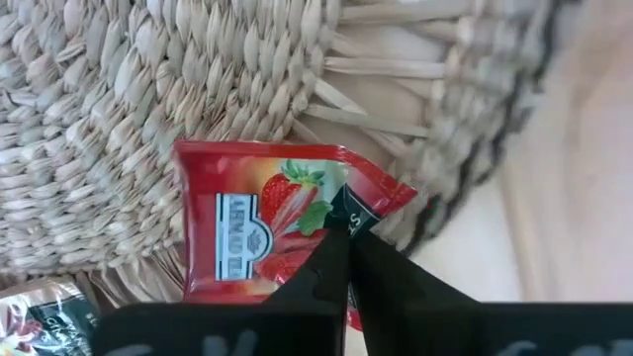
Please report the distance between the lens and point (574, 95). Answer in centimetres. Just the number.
10.1
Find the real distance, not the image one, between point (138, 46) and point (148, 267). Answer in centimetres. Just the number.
7.7
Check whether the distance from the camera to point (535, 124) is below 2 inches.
No.
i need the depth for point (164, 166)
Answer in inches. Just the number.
4.1
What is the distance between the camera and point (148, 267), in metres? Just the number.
0.119
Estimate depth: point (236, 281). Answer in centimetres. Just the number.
10.4
